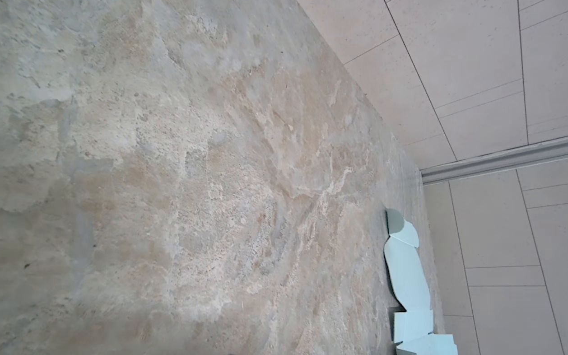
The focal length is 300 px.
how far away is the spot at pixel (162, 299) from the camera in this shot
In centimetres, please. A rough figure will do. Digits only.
14

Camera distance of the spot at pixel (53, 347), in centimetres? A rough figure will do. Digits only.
10

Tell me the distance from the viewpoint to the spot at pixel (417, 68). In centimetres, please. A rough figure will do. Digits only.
56

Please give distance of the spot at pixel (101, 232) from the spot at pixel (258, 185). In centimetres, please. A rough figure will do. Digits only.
13

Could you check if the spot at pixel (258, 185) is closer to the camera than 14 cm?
No

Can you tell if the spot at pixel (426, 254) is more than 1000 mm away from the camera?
No

